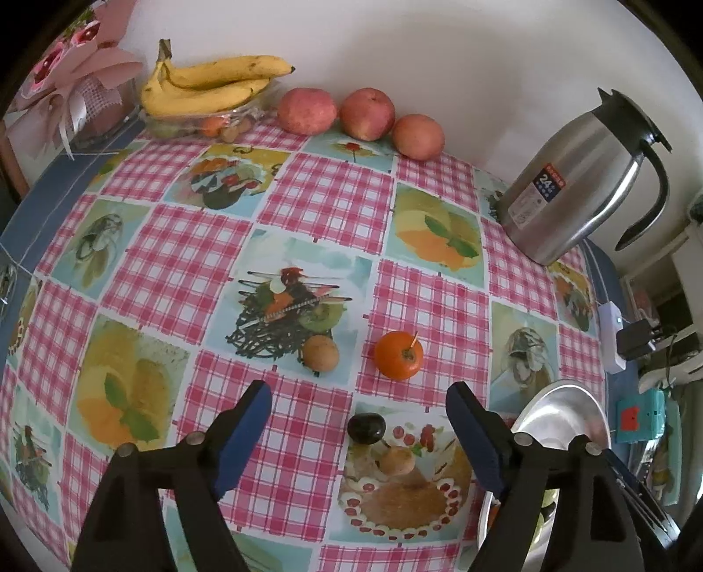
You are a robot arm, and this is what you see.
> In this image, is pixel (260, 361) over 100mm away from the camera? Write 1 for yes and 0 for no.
1
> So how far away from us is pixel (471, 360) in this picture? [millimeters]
Approximately 228mm
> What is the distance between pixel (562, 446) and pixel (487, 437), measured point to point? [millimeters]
Approximately 266mm
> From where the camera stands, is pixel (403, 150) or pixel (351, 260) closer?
Pixel (351, 260)
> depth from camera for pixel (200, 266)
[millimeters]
Approximately 204mm
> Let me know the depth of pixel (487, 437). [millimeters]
Approximately 72mm
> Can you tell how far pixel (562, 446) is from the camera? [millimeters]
Approximately 212mm
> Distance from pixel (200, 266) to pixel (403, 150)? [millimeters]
Approximately 288mm
